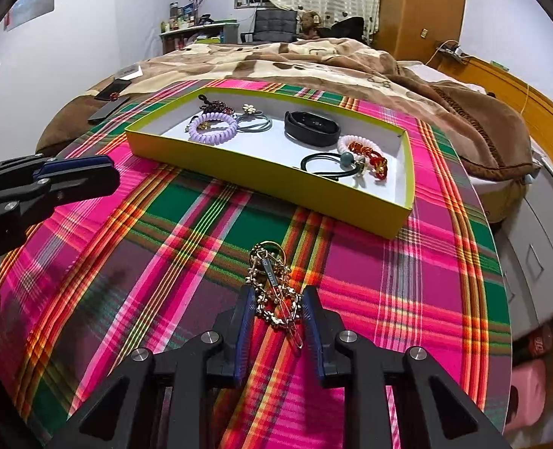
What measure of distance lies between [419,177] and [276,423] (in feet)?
0.844

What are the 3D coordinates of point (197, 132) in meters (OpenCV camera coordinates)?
(-0.085, -0.099, 0.226)

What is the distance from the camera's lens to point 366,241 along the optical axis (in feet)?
0.520

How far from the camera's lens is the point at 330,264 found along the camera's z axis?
5.68 inches

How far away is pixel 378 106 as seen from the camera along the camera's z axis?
1.195ft

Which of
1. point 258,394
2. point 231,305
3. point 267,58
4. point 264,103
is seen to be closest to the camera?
point 258,394

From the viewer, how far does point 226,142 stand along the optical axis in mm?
233

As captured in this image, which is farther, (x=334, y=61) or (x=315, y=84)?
(x=334, y=61)

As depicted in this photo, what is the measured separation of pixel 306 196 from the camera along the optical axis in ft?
0.542

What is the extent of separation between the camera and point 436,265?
0.480 ft

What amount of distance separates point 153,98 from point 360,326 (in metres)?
0.481

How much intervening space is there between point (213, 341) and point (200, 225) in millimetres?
100

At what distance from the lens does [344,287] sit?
134mm

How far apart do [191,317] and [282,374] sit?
0.058 metres

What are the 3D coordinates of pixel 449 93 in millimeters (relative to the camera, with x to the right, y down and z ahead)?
(685, -532, 623)

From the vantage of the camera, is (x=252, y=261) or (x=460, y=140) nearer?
(x=252, y=261)

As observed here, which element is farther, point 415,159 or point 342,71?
point 342,71

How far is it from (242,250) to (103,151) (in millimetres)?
250

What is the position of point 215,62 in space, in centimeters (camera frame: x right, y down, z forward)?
(-24.7, -66.1, 75.8)

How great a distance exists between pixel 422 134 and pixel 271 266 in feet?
1.131

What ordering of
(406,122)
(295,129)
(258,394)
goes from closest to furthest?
(258,394) < (295,129) < (406,122)

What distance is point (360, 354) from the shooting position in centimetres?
6.6

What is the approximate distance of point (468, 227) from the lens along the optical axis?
17.4cm
